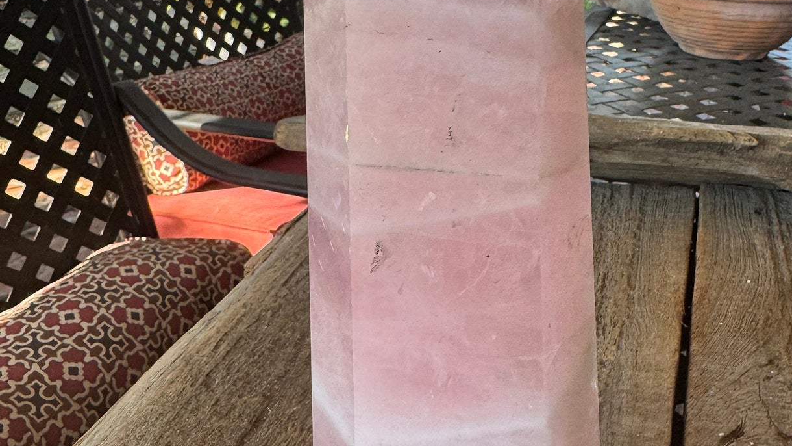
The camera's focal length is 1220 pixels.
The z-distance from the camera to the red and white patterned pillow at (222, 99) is 2.02 m.
